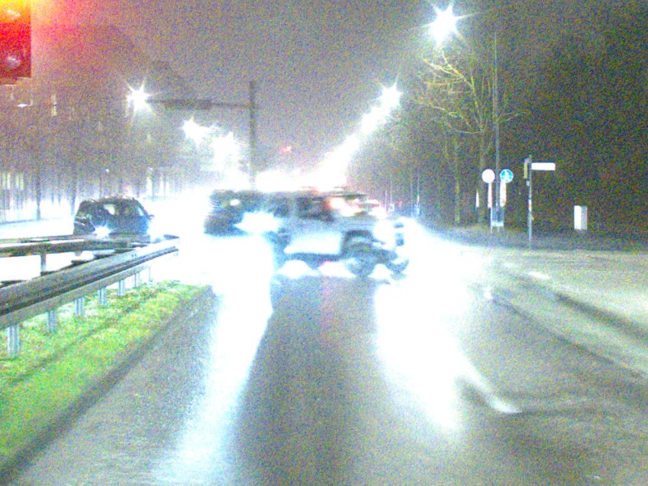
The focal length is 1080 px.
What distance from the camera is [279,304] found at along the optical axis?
1659 cm

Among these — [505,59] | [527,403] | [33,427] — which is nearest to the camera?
[33,427]

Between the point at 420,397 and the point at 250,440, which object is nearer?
the point at 250,440

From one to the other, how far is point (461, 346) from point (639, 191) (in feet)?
168

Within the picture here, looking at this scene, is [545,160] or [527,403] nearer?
[527,403]

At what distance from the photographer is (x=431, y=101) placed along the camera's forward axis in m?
56.6

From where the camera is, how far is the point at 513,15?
2178 inches

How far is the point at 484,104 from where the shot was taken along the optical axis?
57963 mm

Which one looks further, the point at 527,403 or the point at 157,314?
the point at 157,314

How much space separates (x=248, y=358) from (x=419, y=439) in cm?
416

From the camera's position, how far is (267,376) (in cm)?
984

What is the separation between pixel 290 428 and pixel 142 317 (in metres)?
5.43

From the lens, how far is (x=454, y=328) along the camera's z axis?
13799 mm

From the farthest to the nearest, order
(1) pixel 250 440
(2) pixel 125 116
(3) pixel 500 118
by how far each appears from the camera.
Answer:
(3) pixel 500 118 → (2) pixel 125 116 → (1) pixel 250 440

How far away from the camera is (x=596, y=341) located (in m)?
12.5

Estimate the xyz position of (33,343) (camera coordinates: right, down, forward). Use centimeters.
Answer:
(-270, 89, 1016)

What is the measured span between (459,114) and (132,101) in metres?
16.4

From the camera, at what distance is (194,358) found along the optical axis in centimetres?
1091

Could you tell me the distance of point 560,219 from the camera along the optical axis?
64758mm

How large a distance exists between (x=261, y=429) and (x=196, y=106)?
38779 millimetres

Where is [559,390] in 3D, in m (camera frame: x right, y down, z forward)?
(2.01, 1.20, 9.24)

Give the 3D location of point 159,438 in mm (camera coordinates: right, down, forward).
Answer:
(-1120, 1262, 7427)

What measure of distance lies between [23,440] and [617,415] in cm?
433
